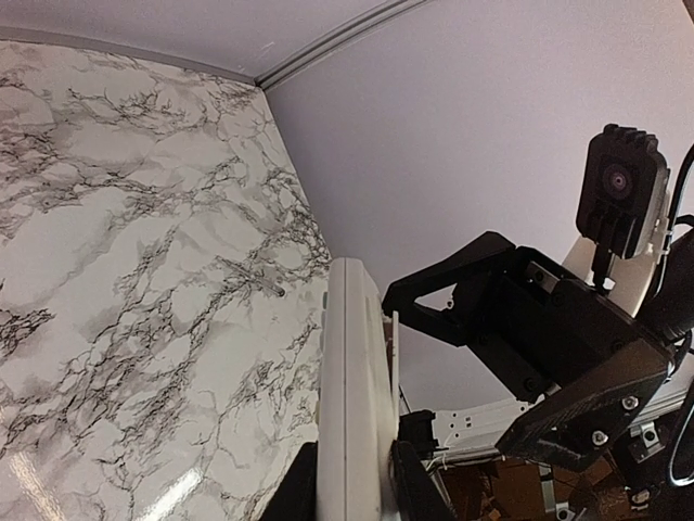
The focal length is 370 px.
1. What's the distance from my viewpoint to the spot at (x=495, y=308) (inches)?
8 inches.
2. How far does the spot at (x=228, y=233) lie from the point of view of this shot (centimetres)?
50 centimetres.
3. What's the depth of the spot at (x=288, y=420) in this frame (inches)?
19 inches.
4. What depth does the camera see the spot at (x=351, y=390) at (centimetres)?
9 centimetres.
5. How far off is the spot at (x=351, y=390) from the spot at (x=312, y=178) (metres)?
0.73 metres.
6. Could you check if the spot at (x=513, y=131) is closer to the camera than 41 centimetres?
No.
